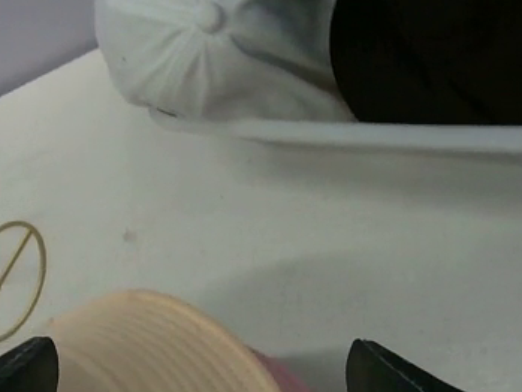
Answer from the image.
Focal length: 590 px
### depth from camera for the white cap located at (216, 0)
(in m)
Roughly 0.341 m from the viewpoint.

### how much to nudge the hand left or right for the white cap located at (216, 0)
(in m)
That's 0.011 m right.

